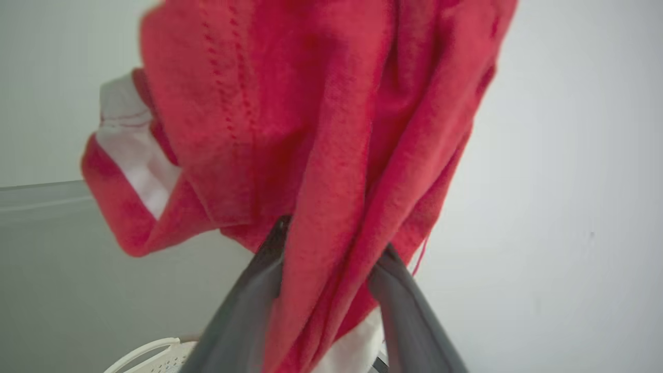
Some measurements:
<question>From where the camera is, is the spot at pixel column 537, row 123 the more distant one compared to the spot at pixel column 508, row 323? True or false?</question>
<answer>false</answer>
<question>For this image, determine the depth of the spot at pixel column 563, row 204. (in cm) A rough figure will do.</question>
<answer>45 centimeters</answer>
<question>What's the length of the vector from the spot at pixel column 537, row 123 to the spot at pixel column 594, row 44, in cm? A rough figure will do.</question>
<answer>15 centimeters</answer>
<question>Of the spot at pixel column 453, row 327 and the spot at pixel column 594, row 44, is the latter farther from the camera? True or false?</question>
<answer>false</answer>
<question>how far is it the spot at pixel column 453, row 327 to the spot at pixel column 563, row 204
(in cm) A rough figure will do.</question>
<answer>36 centimeters</answer>
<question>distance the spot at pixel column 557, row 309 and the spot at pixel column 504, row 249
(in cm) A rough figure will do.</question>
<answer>15 centimeters</answer>
